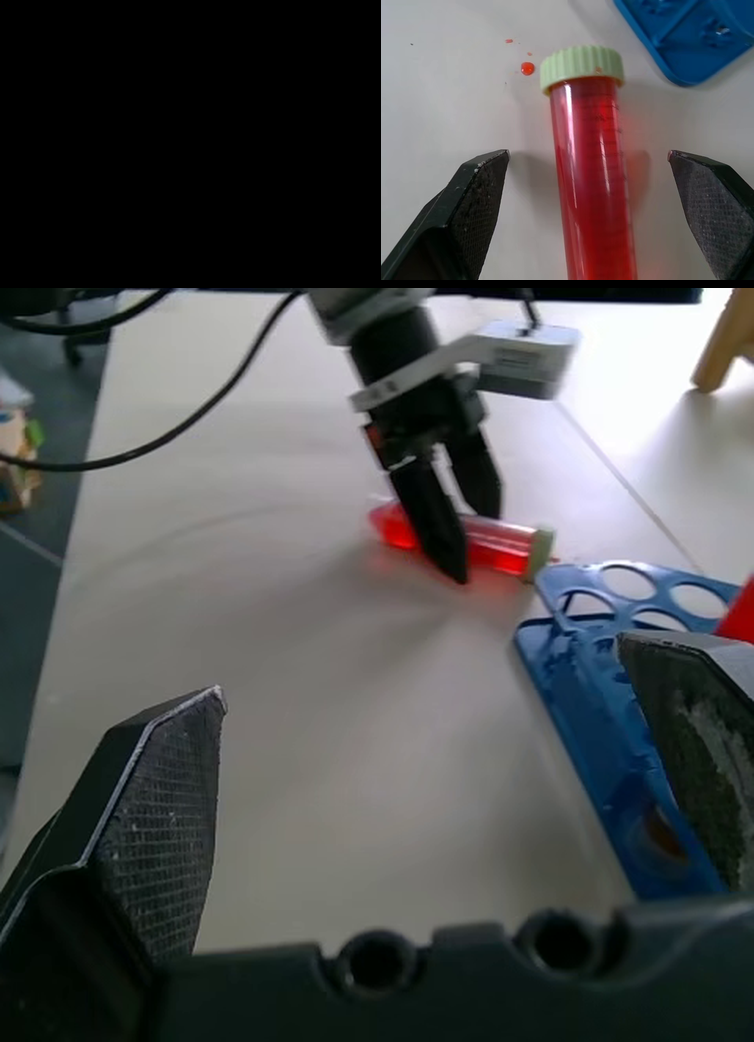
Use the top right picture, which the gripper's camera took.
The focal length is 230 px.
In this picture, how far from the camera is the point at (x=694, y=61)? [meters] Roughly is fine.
0.12
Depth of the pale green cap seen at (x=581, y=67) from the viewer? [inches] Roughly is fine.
3
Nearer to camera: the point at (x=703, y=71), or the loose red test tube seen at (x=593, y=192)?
loose red test tube seen at (x=593, y=192)
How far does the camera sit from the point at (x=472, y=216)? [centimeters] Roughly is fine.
7
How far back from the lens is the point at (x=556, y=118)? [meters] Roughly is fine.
0.10
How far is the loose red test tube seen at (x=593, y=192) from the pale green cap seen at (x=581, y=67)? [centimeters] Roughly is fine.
5
